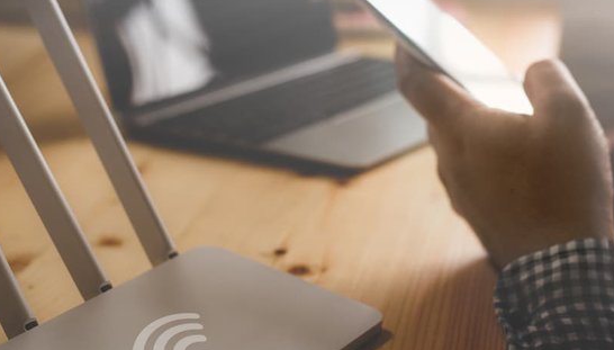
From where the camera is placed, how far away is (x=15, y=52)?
1.10 metres

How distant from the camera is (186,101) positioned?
89 cm

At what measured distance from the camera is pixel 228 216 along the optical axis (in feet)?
2.21

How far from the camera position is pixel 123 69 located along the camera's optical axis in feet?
2.78

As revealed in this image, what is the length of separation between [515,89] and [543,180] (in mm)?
161

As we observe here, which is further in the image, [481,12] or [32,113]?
[481,12]

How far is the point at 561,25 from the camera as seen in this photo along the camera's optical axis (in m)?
1.95

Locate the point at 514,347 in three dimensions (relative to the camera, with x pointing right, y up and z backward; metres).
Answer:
(0.13, -0.11, -0.48)

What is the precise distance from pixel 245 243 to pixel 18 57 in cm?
61

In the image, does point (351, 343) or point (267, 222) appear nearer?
point (351, 343)

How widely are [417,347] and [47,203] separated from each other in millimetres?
247

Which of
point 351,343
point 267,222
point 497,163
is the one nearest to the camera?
point 351,343

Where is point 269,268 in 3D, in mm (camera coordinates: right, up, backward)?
(-25, -63, -537)

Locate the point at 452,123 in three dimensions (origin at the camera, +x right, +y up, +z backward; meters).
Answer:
(0.11, 0.04, -0.60)

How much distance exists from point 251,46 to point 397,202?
0.35 metres

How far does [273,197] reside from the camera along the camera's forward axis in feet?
2.32

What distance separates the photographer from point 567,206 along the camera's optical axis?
0.52 meters

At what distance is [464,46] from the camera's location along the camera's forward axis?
0.68 metres

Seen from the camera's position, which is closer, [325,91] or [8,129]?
[8,129]

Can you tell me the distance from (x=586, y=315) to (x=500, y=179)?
12 centimetres

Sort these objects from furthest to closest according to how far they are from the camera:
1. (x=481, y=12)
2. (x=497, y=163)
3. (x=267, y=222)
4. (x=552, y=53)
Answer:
(x=481, y=12) → (x=552, y=53) → (x=267, y=222) → (x=497, y=163)

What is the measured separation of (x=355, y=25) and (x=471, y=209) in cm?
67

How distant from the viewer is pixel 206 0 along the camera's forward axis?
0.90 metres
